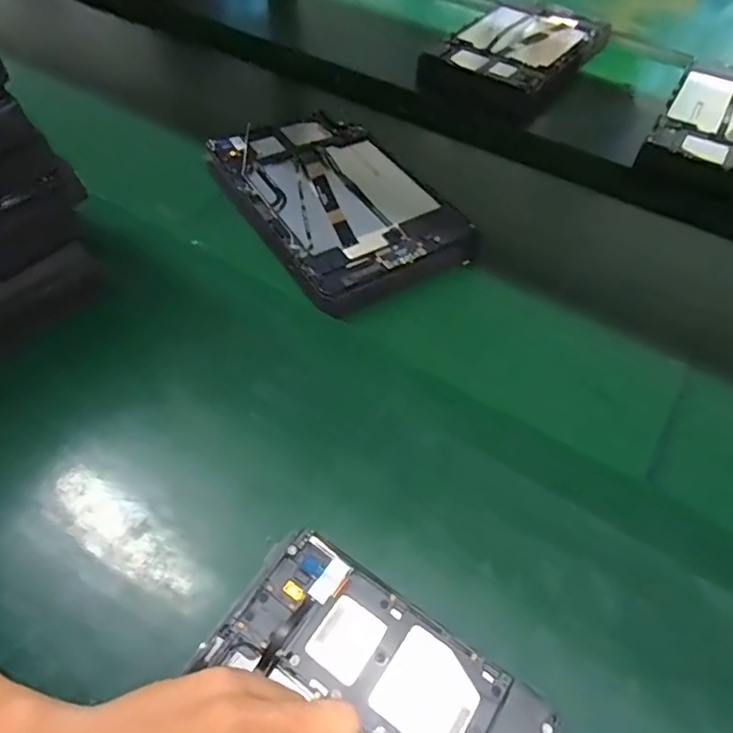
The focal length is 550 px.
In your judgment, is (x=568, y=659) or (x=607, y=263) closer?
(x=568, y=659)

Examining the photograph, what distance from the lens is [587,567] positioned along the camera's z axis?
1.056ft

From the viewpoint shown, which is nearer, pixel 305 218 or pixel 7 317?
pixel 7 317

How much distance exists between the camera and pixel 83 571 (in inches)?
12.34

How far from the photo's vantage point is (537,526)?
0.34m

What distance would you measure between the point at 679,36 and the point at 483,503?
988 mm

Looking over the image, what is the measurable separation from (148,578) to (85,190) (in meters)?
0.27

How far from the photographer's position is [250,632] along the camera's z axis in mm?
270

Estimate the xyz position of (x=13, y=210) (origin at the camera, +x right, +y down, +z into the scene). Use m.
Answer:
(-0.230, -0.101, 0.359)

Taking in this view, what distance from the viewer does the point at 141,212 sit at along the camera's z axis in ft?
1.44

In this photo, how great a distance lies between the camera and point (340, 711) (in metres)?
0.22

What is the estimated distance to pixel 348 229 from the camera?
0.47m

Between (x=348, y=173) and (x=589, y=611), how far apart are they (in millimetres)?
407

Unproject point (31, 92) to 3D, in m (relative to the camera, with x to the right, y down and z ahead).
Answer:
(-0.207, -0.169, 0.340)

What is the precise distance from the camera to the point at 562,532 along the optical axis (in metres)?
0.34

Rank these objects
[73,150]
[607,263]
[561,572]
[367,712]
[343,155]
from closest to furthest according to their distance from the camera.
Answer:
[367,712] → [561,572] → [73,150] → [343,155] → [607,263]

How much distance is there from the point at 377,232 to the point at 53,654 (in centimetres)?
36.2

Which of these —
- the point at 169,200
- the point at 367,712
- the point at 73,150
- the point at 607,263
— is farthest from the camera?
the point at 607,263

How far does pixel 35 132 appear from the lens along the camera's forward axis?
34.7cm

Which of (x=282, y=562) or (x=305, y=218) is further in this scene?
(x=305, y=218)

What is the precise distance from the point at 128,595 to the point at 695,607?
12.48 inches

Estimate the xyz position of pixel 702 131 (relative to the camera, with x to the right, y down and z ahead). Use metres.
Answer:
(0.348, -0.243, 0.570)

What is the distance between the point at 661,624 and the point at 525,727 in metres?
0.11
